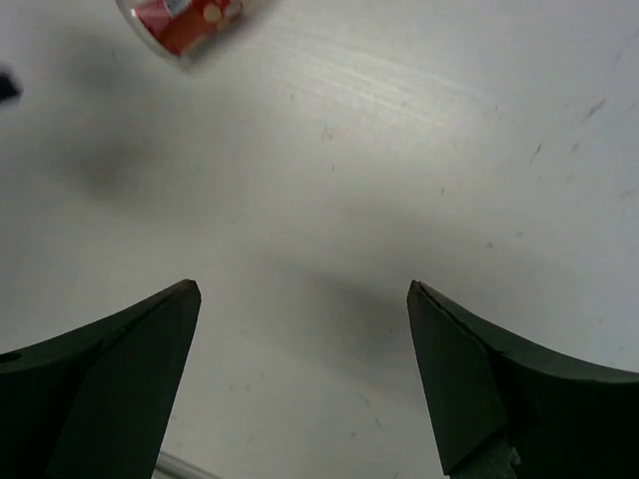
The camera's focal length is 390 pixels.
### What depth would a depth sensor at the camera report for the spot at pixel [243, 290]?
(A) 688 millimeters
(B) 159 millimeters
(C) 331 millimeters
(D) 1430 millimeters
C

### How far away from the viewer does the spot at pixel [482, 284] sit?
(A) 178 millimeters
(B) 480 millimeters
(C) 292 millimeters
C

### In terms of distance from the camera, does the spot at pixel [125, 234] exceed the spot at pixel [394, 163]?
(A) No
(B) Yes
B

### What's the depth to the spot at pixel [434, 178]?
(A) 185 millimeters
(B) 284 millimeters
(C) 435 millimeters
B

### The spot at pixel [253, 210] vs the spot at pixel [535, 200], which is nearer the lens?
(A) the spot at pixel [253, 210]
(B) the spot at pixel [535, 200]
B

